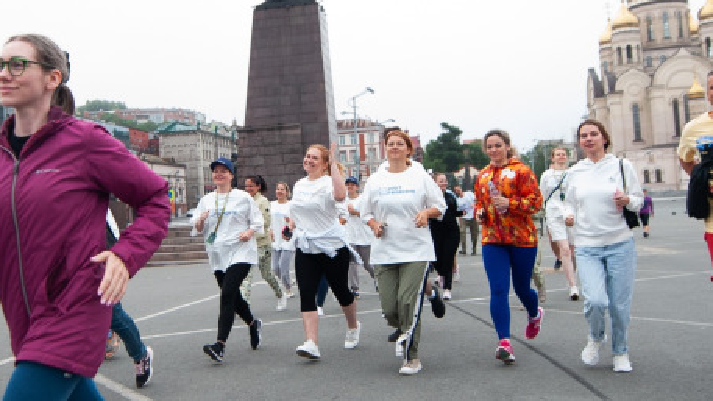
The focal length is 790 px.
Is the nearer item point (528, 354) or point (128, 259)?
point (128, 259)

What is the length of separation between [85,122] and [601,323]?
4229mm

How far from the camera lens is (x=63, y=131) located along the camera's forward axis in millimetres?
2674

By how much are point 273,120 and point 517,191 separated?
15.8 meters

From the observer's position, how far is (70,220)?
2541 millimetres

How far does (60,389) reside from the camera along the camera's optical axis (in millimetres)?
2410

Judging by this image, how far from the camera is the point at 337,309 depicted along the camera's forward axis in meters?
9.94

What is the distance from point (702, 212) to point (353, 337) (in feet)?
10.7

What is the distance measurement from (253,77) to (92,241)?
19458 millimetres

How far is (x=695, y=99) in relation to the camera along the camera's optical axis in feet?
257

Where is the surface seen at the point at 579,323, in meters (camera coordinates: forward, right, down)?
(7.80, 2.23, 1.24)

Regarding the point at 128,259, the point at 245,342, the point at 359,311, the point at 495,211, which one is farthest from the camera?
the point at 359,311

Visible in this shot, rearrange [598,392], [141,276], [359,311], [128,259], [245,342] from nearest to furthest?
[128,259], [598,392], [245,342], [359,311], [141,276]

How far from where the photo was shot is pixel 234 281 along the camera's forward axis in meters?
6.81

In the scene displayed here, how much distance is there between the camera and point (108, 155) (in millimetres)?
2703

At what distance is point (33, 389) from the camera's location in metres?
2.34

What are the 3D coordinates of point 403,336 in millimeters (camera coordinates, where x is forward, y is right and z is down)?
(6051, 364, 1055)

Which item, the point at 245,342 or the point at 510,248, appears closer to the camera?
the point at 510,248

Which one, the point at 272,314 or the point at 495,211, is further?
the point at 272,314

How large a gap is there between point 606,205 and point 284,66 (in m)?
16.6

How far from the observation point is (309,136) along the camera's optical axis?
20937 millimetres

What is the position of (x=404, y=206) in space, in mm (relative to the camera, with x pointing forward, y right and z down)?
(6104, 377, 54)

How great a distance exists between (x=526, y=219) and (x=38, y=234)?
4.18 metres
